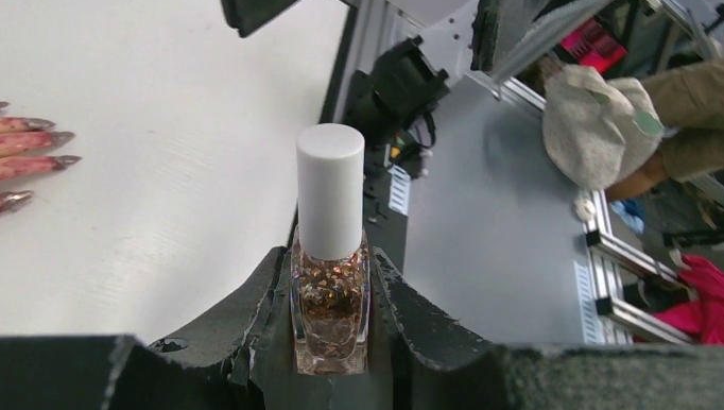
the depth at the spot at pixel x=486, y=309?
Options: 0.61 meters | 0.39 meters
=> 0.61 meters
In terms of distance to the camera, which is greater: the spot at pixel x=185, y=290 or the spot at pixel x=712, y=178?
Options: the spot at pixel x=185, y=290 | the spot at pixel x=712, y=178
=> the spot at pixel x=712, y=178
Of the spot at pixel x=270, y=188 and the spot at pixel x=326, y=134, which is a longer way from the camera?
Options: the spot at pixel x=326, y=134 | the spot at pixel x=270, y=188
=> the spot at pixel x=270, y=188
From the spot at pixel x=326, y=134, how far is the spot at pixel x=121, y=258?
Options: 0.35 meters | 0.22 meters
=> 0.35 meters
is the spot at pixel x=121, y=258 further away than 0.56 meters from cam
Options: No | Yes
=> No
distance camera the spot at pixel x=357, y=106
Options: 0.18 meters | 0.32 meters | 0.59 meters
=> 0.59 meters
